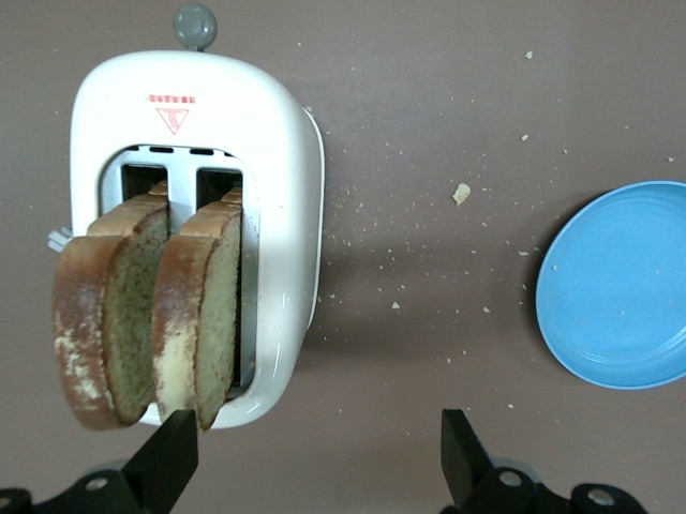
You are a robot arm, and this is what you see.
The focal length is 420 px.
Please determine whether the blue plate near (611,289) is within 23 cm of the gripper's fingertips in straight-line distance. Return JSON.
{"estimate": false}
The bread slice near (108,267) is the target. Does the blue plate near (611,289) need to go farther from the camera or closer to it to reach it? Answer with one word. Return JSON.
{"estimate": "closer"}
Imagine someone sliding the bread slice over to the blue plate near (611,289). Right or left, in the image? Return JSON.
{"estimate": "right"}
